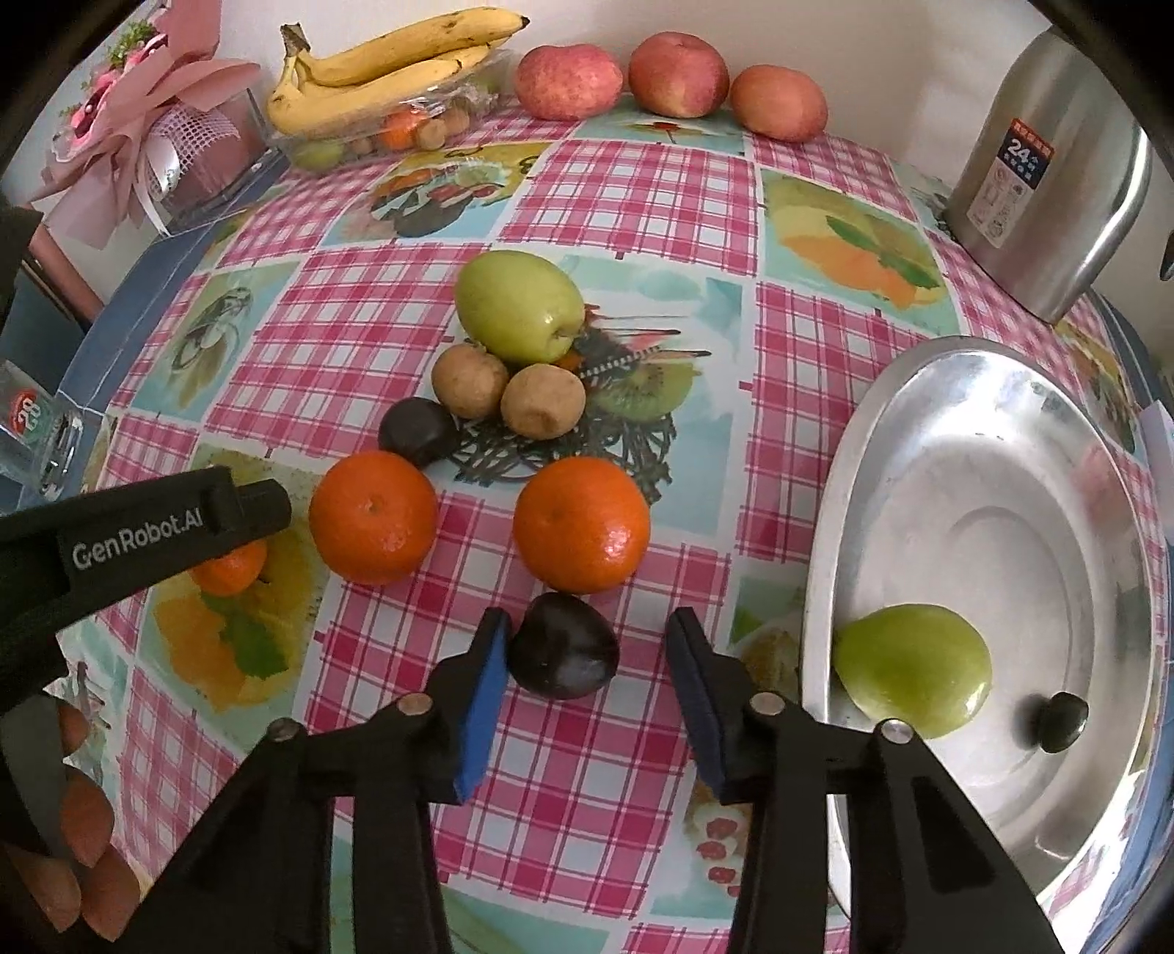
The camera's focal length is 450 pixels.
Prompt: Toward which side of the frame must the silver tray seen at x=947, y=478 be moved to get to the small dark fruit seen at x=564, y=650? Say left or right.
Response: Left

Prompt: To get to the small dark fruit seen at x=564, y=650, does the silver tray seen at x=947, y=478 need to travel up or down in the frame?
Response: Down

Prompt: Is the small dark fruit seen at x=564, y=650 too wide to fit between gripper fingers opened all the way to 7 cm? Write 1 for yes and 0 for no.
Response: 0

